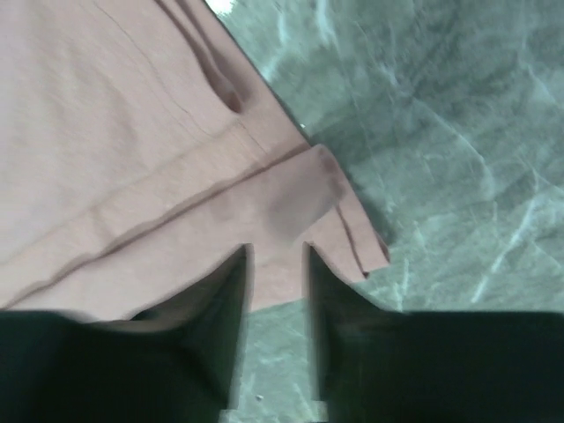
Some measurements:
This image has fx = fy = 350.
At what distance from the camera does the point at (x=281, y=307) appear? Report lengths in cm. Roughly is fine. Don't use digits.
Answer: twenty-four centimetres
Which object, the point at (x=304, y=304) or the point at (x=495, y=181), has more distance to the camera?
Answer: the point at (x=304, y=304)
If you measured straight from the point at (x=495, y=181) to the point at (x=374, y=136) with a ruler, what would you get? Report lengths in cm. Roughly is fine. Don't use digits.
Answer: six centimetres
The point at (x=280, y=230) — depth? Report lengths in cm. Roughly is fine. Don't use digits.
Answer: nineteen centimetres
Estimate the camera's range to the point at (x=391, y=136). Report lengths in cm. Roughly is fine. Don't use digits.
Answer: fifteen centimetres
